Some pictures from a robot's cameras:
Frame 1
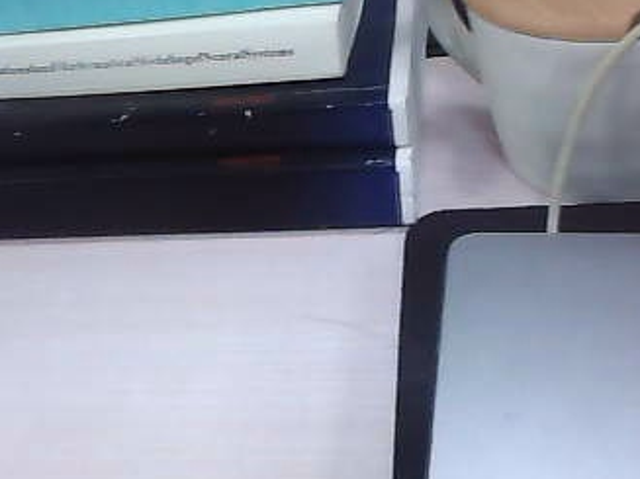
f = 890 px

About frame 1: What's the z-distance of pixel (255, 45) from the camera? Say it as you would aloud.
thirty-three centimetres
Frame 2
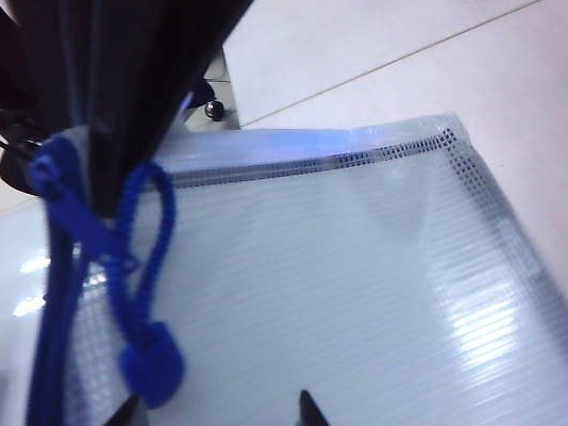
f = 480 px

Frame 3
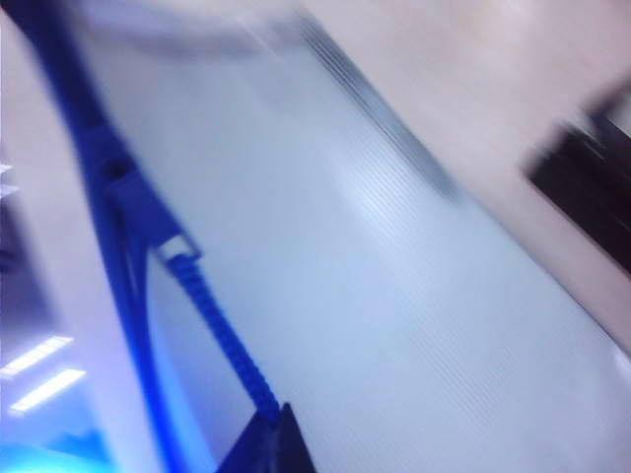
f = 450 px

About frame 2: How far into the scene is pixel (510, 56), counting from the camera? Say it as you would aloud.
forty-two centimetres
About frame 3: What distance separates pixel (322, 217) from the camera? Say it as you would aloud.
thirty-two centimetres
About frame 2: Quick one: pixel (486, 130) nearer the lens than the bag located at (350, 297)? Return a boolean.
false
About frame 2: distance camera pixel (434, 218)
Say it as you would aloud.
thirty-five centimetres
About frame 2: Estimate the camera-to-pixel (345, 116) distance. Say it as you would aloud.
forty-five centimetres
